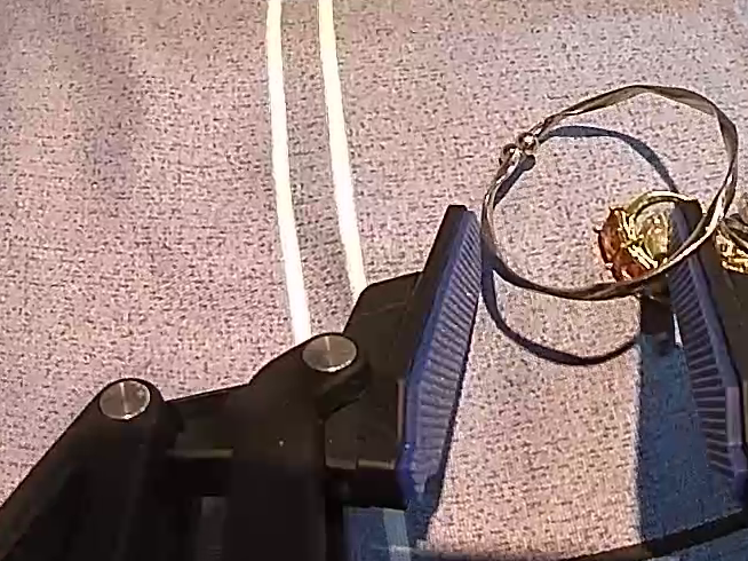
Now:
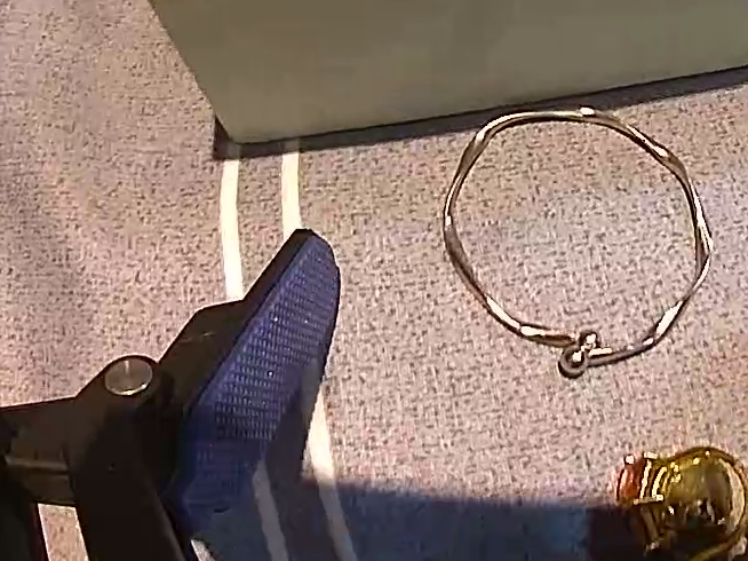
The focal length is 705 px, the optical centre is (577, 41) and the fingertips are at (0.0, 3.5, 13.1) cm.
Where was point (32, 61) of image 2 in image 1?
out of view
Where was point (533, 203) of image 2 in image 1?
[521, 22]
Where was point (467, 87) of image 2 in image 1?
out of view
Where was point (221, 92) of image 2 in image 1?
out of view
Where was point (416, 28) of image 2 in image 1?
out of view
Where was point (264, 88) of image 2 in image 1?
out of view
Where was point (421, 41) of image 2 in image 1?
out of view
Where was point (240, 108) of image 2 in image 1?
out of view
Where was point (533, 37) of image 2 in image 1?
out of view
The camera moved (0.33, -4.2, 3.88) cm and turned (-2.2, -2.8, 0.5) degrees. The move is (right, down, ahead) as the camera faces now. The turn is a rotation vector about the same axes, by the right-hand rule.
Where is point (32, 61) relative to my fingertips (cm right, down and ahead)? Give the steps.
Match in image 1: out of view, so can't triangulate
Depth by eye: about 13.5 cm
Right of the camera: about -13.4 cm
Down from the camera: about 0.5 cm
From the fingertips = (right, down, depth) - fingertips = (-13.4, 0.5, 13.5) - (0.0, 3.5, 13.1) = (-13.4, -3.0, 0.4) cm
Between the fingers? no
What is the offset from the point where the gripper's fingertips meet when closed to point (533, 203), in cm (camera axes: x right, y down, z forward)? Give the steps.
Match in image 1: (521, 22)
Lens distortion: small
Without the rotation = (521, 22) rotated by (2.2, 2.8, -0.5) degrees = (555, -5)
Disparity in y = -5 - 203 = -208 px
Pixels from centre = -5 - 41 = -46 px
Depth = (focal length * move down - pixels from centre * move ahead) / disparity = (705 * (-4.2) - (-46) * 3.88) / (-208) = (-2961 - (-178.48)) / (-208) = -2782.52 / (-208) = 13.4 cm
Right of the camera = (x - centre x) * depth / focal length = (533 - 577) * 13.4 / 705 = -0.8 cm
Down from the camera = (y - centre y) * depth / focal length = (203 - 41) * 13.4 / 705 = 3.1 cm
From the fingertips = (right, down, depth) - fingertips = (-0.8, 3.1, 13.4) - (0.0, 3.5, 13.1) = (-0.8, -0.4, 0.3) cm
Between the fingers? yes
